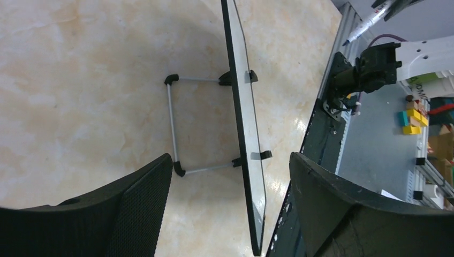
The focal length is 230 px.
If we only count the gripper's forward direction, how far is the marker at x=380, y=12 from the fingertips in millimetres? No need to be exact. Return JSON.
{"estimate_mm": 148}

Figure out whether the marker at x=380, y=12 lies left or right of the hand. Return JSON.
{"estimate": "right"}

